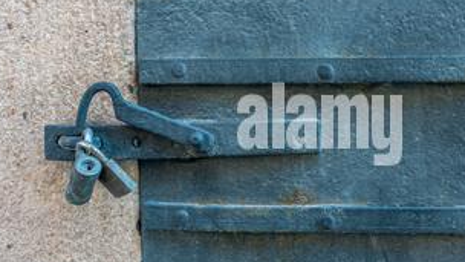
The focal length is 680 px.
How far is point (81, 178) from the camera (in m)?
1.084
